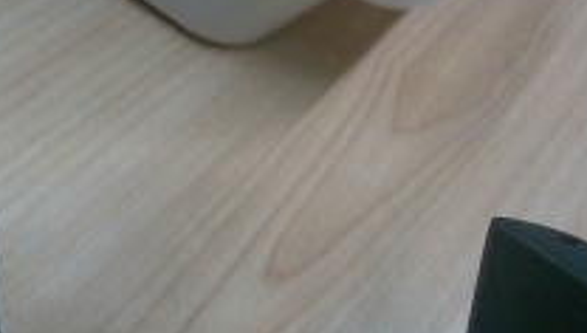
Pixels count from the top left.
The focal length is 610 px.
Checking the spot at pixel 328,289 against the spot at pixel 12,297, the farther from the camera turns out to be the spot at pixel 328,289.
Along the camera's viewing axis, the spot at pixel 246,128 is 15.6 cm out.
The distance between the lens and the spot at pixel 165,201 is 13.6 cm.
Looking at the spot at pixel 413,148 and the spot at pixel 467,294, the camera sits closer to the spot at pixel 467,294.
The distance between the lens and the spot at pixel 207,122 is 15.3 cm.
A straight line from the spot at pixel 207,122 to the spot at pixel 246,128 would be 1.0 cm long.
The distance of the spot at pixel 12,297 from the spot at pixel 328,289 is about 6.6 cm.
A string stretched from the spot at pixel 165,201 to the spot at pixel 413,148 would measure 6.7 cm.
